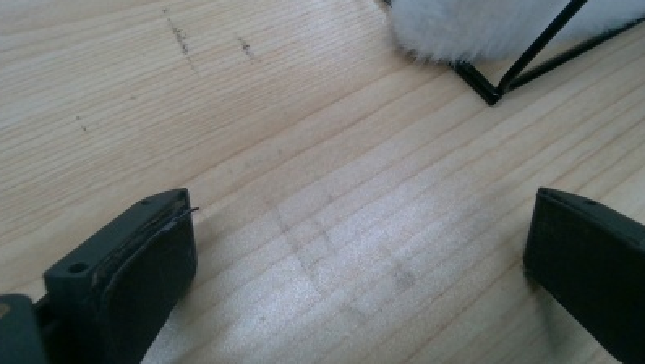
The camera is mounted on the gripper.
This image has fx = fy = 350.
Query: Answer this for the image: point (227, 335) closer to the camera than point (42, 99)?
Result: yes
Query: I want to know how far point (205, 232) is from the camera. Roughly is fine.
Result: about 107 mm
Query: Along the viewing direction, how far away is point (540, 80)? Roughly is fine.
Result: about 130 mm
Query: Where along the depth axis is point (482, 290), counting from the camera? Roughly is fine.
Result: about 98 mm
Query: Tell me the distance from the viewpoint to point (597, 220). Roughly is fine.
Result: about 71 mm
